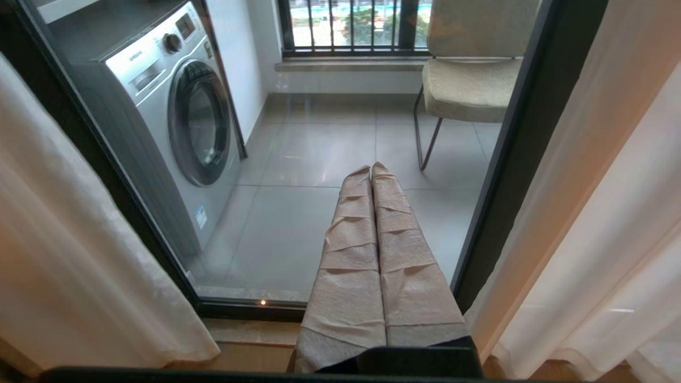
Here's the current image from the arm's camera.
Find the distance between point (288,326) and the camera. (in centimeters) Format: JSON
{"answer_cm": 109.0}

